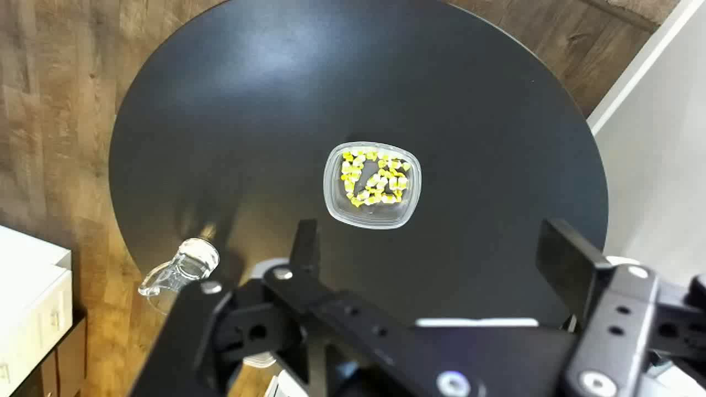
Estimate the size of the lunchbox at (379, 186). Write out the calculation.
True size ≈ 17.8 cm
Endpoints: (323, 181), (421, 190)
Size in pixels = √((421 − 323)² + (190 − 181)²) = 98 px
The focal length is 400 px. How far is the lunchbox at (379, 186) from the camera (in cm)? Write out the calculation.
Depth = focal length × true size ÷ size in pixels = 400 × 17.8 ÷ 98 = 72.7 cm
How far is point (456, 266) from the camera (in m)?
0.862
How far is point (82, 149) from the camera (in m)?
1.602
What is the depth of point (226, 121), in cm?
74.9
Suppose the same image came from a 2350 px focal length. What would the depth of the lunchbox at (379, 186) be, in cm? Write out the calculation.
Depth = focal length × true size ÷ size in pixels = 2350 × 17.8 ÷ 98 = 426.8 cm
